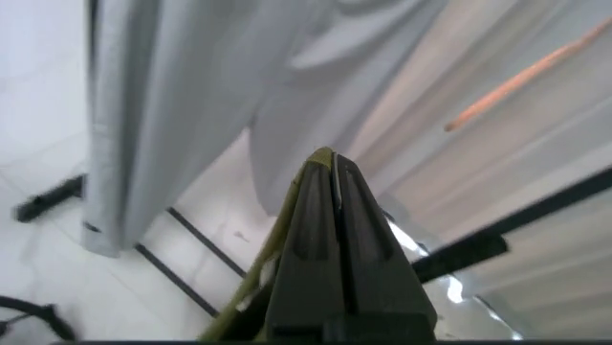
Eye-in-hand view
[INFO] more remote of pixel column 409, row 148 and pixel column 51, row 182: Pixel column 409, row 148.
[INFO] farther one between pixel column 120, row 161 and pixel column 217, row 214: Pixel column 217, row 214.
[INFO] pixel column 444, row 155/pixel column 120, row 161 closer to camera: Pixel column 120, row 161.
[INFO] pixel column 142, row 34 distance from viewpoint: 0.330m.
[INFO] 3D dist pixel column 142, row 34 to pixel column 120, row 161: 0.202m.
[INFO] 3D distance between pixel column 444, row 155 and pixel column 409, row 148: 0.126m.
